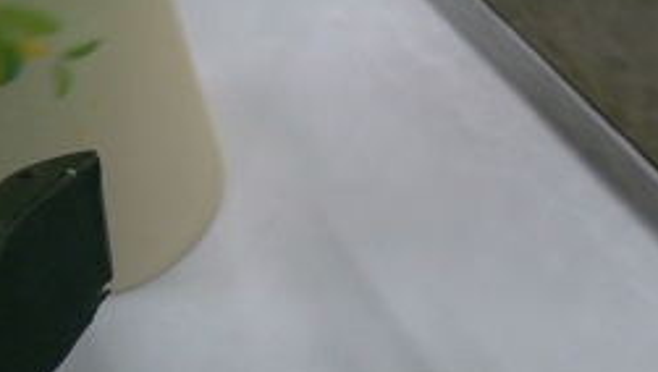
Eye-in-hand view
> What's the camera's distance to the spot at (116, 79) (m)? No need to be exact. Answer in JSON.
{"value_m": 0.11}
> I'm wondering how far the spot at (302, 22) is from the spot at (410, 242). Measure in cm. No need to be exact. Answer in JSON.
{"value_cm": 11}
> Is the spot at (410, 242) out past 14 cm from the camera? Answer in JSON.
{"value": true}
